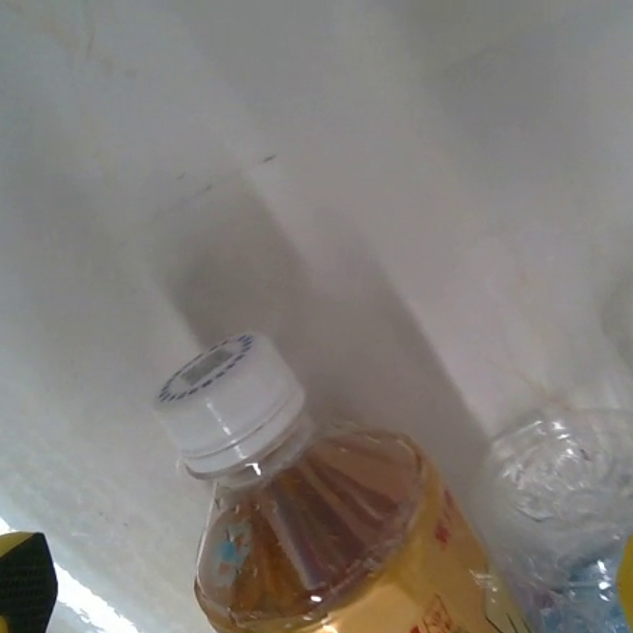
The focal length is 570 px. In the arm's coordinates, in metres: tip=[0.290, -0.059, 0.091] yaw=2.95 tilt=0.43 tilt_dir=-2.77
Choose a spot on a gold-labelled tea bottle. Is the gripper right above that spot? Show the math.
Gold-labelled tea bottle: at (338, 580)
Spot straight below the gripper: (278, 477)
Error right in the picture ~ 0.007 m
Error up in the picture ~ -0.017 m
Picture right, in the arm's axes = (cos(yaw), sin(yaw)) = (cos(2.95), sin(2.95)) = (-0.982, 0.190)
Picture up, in the arm's axes = (-sin(yaw), cos(yaw)) = (-0.190, -0.982)
Move = error right * picture right + error up * picture up = 0.007 * (-0.982, 0.190) + (-0.017) * (-0.190, -0.982) = (-0.004, 0.018) m
New position = tip + move = (0.290, -0.059) + (-0.004, 0.018) = (0.286, -0.041) m
Length of the move = sqrt((-0.004)**2 + 0.018**2) = 0.018 m
Lined up (within 0.02 m)? 0.018 < 0.02, so yes
